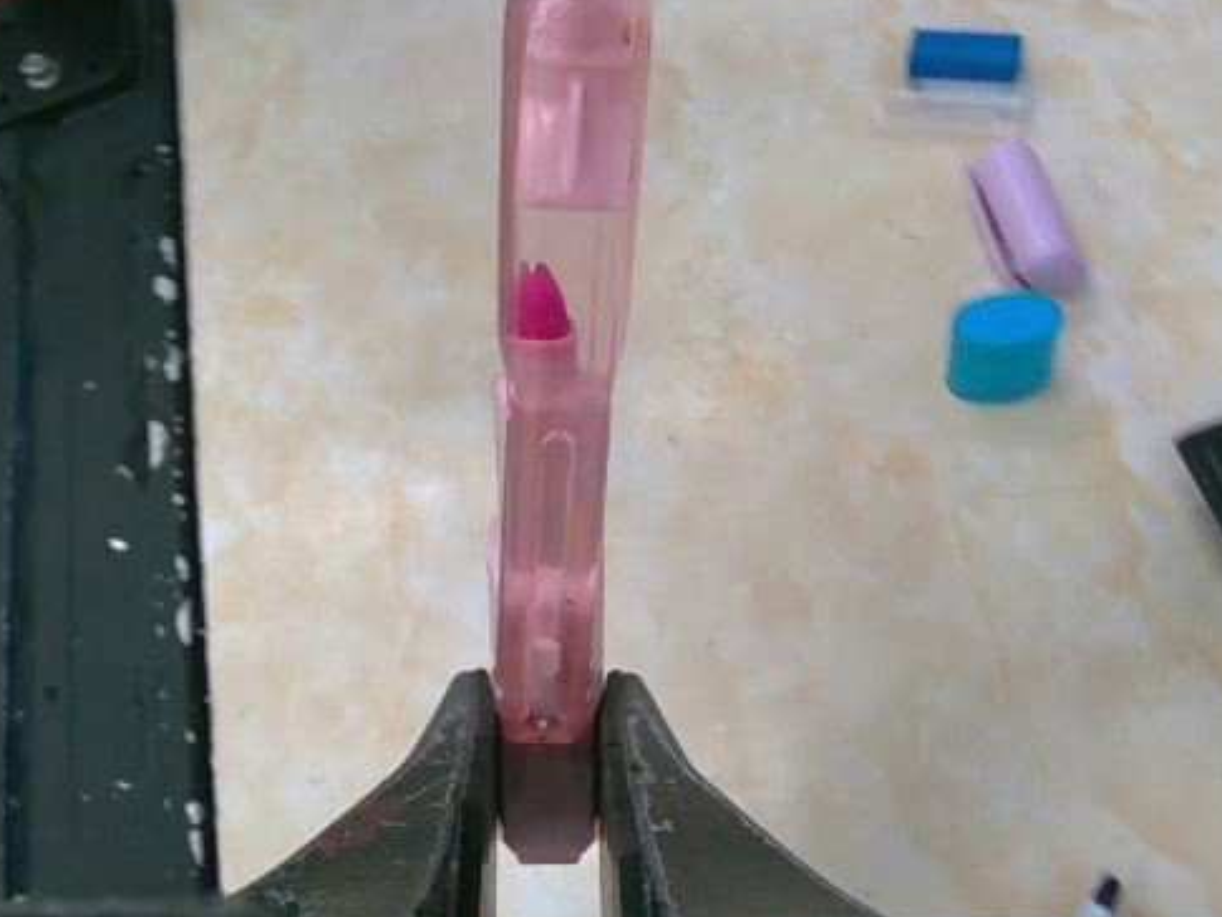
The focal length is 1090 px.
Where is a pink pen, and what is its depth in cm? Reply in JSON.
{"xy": [575, 1], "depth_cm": 9.5}
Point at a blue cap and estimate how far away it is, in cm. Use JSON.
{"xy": [1006, 328], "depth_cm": 26.3}
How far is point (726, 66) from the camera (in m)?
0.349
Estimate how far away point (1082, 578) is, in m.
0.268
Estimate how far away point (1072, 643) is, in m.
0.264
